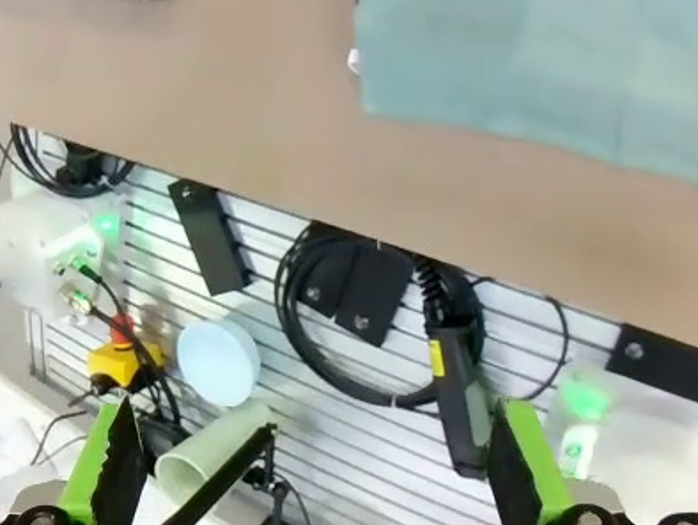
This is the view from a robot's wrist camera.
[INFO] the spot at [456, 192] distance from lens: 0.473m.
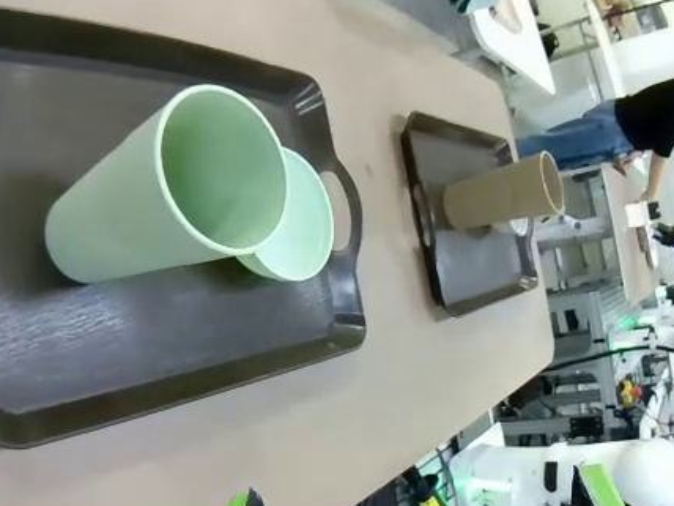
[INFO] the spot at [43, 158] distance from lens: 0.361m.
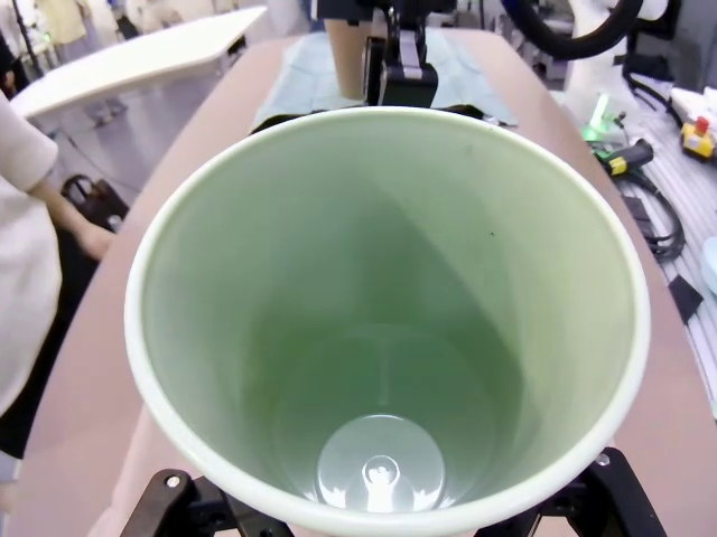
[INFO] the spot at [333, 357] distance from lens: 0.162m.
